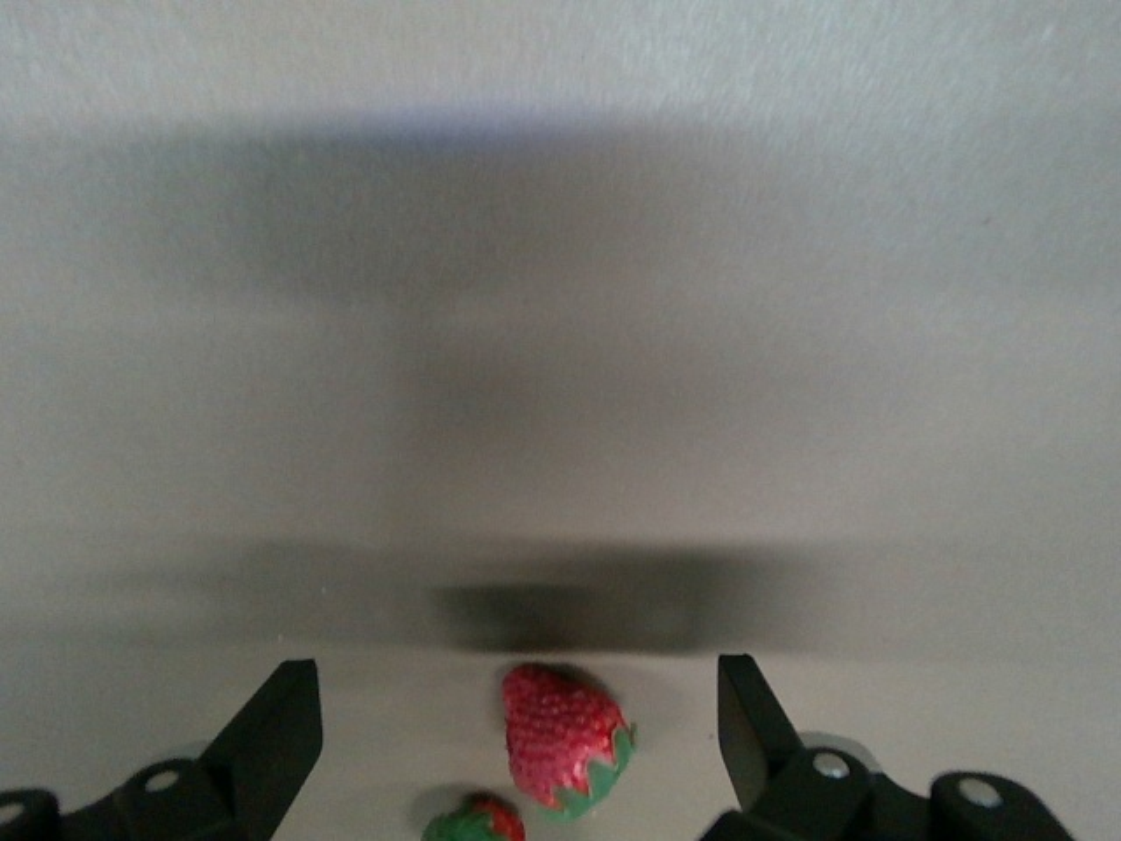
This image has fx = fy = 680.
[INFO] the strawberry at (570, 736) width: 3.3 cm
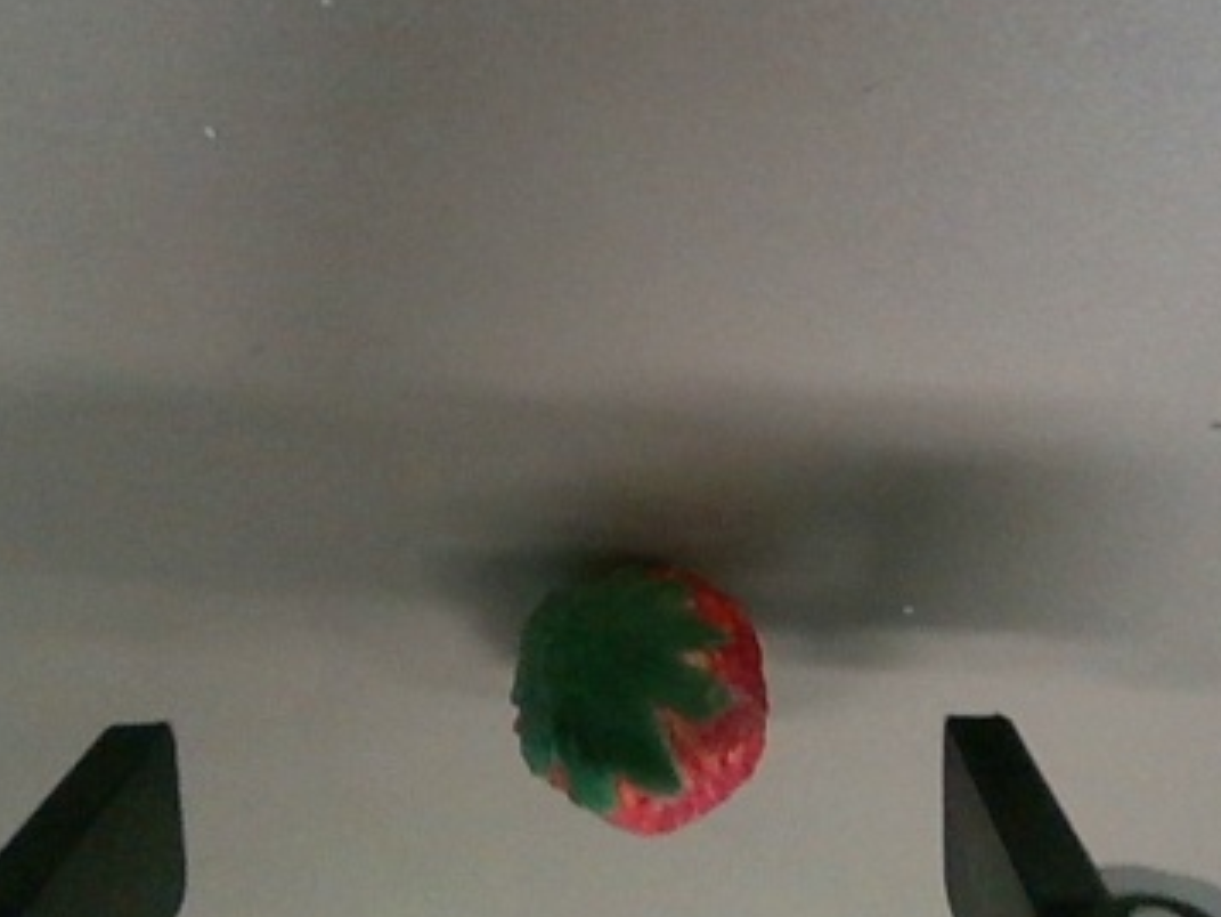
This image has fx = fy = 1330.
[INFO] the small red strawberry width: 3.1 cm
